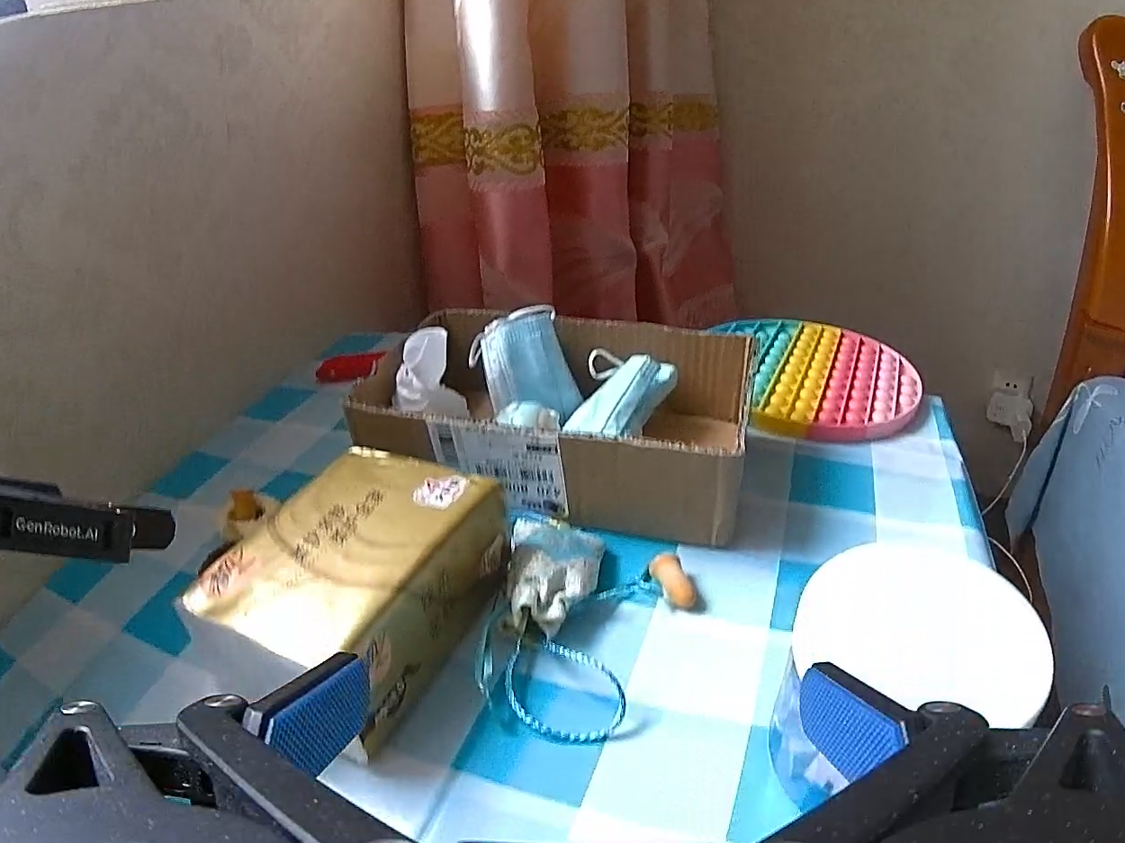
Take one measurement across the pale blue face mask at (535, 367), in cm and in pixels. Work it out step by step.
Actual size: about 5.2 cm
Opposite edges: (487, 384), (564, 358)
Apparent size = sqrt((564 - 487)^2 + (384 - 358)^2) = 81 px
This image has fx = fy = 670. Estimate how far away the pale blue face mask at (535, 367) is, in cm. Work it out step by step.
Distance = focal length * actual size / apparent size = 670 * 5.2 / 81 = 43.0 cm
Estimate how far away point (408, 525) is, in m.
0.283
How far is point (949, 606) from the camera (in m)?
0.219
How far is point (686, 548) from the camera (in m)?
0.362
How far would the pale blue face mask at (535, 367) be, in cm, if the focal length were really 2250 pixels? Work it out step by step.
Distance = focal length * actual size / apparent size = 2250 * 5.2 / 81 = 144.4 cm
